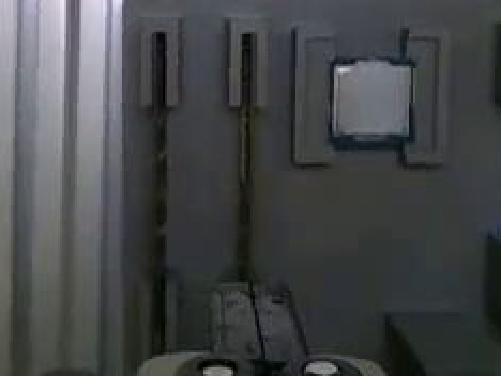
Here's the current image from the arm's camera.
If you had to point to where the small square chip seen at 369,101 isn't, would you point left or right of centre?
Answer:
left
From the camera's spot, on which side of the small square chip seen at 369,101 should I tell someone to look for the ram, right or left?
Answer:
left
